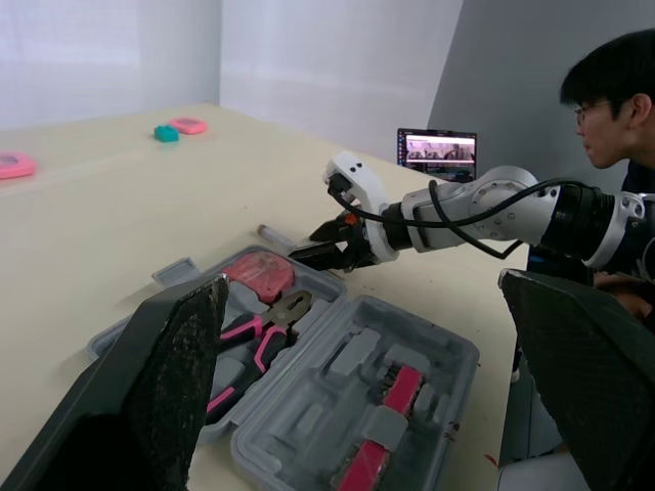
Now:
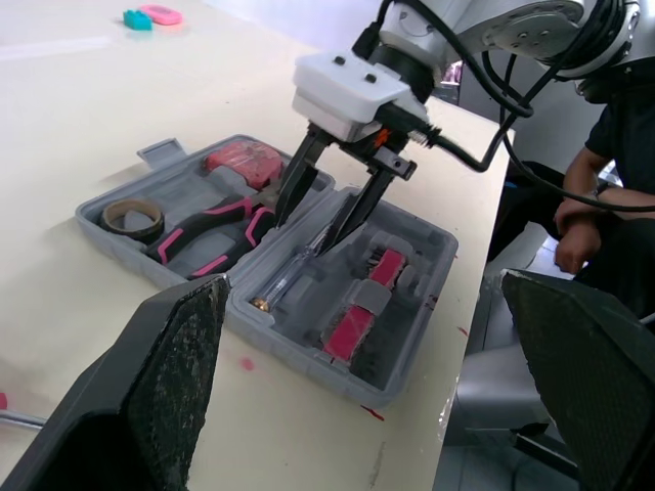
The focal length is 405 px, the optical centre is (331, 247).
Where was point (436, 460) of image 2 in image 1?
out of view
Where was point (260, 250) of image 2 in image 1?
[269, 377]
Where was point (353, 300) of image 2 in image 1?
[366, 433]
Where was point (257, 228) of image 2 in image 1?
[266, 351]
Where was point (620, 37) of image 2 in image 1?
moved
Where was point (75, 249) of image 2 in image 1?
hidden
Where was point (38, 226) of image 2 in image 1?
[51, 361]
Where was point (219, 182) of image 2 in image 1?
[231, 299]
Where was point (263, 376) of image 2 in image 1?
out of view
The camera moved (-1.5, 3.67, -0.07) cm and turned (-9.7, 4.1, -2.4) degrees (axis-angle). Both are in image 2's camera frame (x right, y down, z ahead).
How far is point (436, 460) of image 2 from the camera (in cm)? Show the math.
Same point in image 1: out of view, so can't triangulate
Depth ≈ 21.2 cm
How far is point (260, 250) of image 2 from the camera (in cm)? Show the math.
Same point in image 1: (269, 377)
Lens distortion: small
Without the rotation = (269, 377) rotated by (9.7, -4.1, 2.4) degrees = (238, 303)
Parallax in y = 303 - 250 = 53 px
Pixels from centre = 303 - 247 = 56 px
Depth = (focal length * move down - pixels from centre * move ahead) / parallax = (405 * 3.67 - 56 * (-0.07)) / 53 = (1486.35 - (-3.92)) / 53 = 1490.27 / 53 = 28.1 cm
